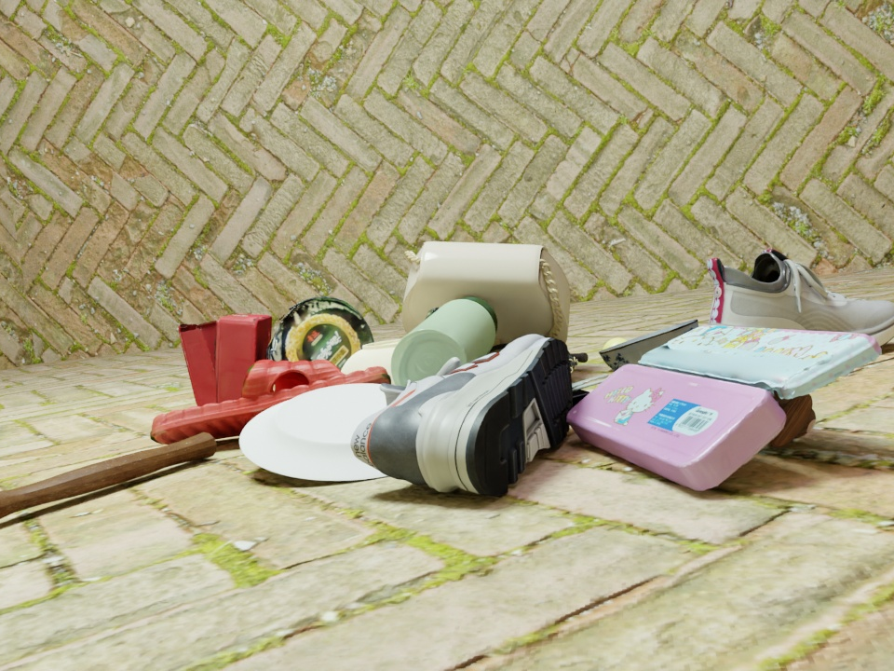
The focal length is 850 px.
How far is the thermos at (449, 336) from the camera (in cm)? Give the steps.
Edge pixels: (390, 359), (497, 320)
Physical size across the view ≈ 12.1 cm
Apparent size = √((497 - 390)² + (359 - 320)²) = 114 px
Distance from the camera = focal length × physical size / apparent size = 850 × 12.1 / 114 = 90.2 cm
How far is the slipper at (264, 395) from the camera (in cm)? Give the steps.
Edge pixels: (164, 443), (380, 368)
Physical size across the view ≈ 23.4 cm
Apparent size = √((380 - 164)² + (443 - 368)²) = 229 px
Distance from the camera = focal length × physical size / apparent size = 850 × 23.4 / 229 = 86.9 cm
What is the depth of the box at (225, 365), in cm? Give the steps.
Edge pixels: (179, 335), (271, 335)
Physical size across the view ≈ 12.3 cm
Apparent size = 271 - 179 = 92 px
Distance from the camera = focal length × physical size / apparent size = 850 × 12.3 / 92 = 113.6 cm
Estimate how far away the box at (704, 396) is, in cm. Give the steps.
Edge pixels: (568, 422), (879, 347)
Physical size across the view ≈ 22.2 cm
Apparent size = √((879 - 568)² + (422 - 347)²) = 320 px
Distance from the camera = focal length × physical size / apparent size = 850 × 22.2 / 320 = 59.0 cm
